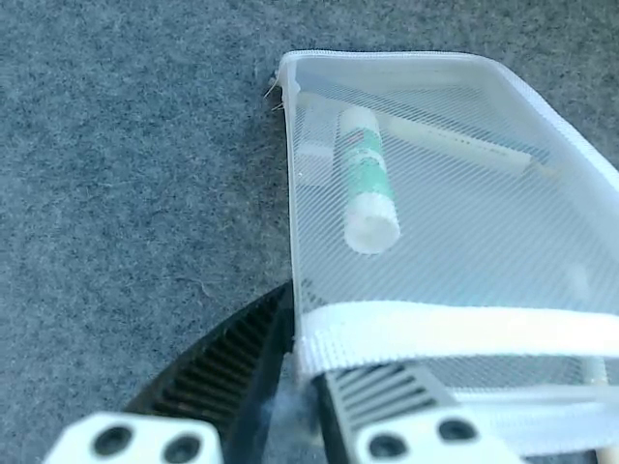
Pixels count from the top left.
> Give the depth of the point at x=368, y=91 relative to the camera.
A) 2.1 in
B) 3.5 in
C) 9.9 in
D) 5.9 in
C) 9.9 in
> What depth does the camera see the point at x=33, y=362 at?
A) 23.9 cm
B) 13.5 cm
A) 23.9 cm
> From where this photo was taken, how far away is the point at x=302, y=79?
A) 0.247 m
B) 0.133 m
A) 0.247 m
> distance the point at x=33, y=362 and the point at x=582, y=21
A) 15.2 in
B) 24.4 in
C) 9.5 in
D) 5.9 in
A) 15.2 in
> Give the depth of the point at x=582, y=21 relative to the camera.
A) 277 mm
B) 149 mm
A) 277 mm
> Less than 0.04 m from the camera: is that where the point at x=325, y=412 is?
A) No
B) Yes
A) No
